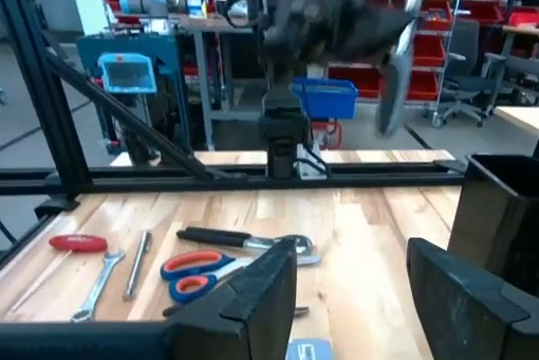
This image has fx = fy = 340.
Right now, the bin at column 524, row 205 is 221mm from the gripper tips.
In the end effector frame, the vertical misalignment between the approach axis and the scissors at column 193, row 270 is 186mm down.
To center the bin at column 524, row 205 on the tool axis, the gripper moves 151mm right and 50mm down.
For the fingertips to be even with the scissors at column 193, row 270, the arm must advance 268mm.
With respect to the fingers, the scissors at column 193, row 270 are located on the left.
